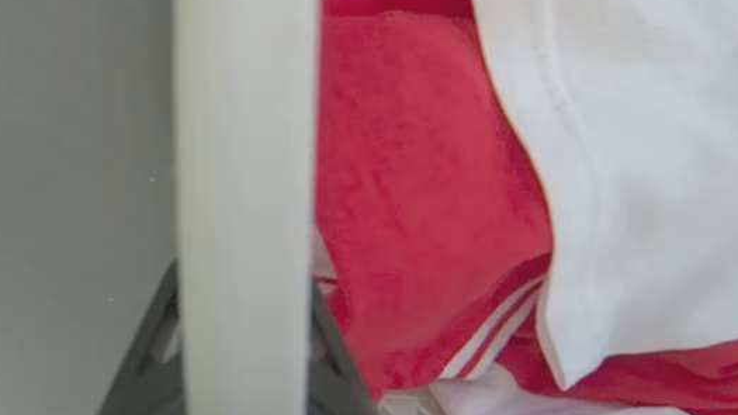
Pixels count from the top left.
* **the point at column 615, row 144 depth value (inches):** 6.3
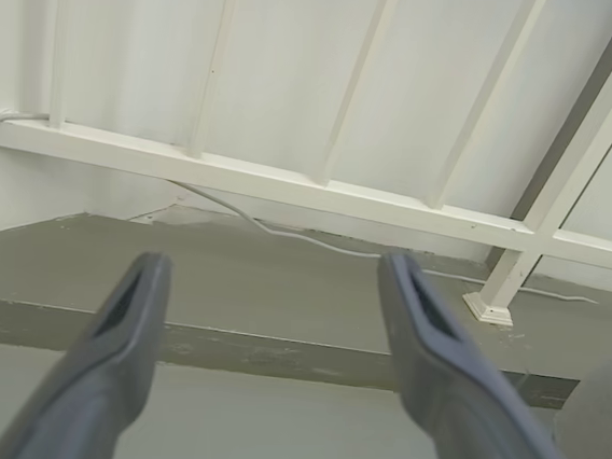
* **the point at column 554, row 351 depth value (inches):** 37.3
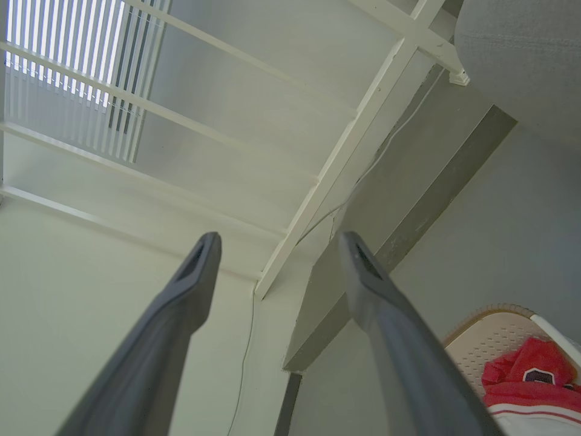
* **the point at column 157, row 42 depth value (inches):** 28.6
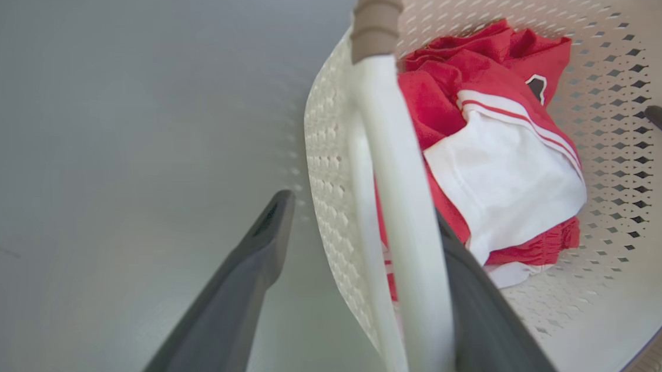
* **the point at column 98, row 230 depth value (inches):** 7.6
